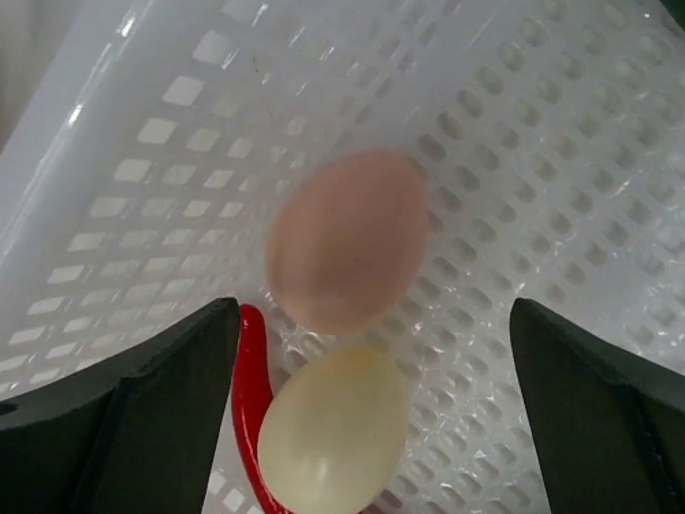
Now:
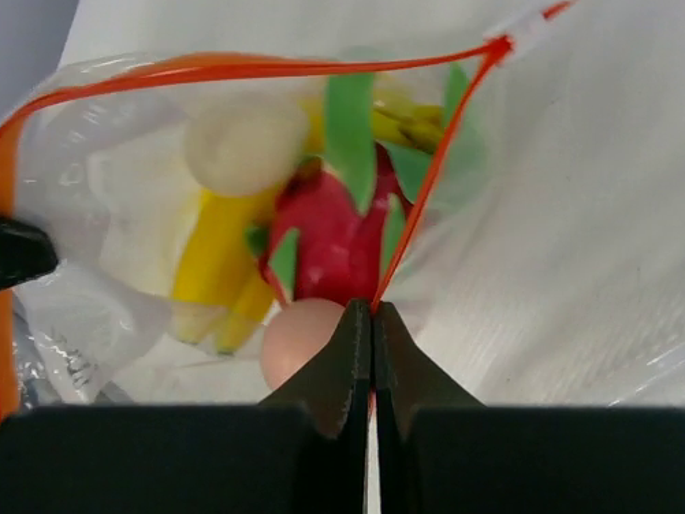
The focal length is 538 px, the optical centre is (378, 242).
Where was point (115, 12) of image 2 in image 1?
out of view
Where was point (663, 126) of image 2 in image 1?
out of view
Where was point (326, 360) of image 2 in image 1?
on the gripper
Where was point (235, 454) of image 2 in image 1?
on the gripper
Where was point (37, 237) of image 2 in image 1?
moved
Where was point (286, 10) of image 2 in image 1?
out of view
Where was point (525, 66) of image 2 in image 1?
out of view
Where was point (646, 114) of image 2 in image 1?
out of view
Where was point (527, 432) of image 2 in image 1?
on the gripper
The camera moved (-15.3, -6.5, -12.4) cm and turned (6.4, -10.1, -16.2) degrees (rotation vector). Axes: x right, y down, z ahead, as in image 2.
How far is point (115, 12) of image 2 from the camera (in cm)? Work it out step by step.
Same point in image 1: out of view, so can't triangulate
Estimated depth ≈ 50.1 cm
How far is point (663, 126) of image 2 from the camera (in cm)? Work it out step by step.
Same point in image 1: out of view, so can't triangulate
Estimated depth ≈ 31.9 cm
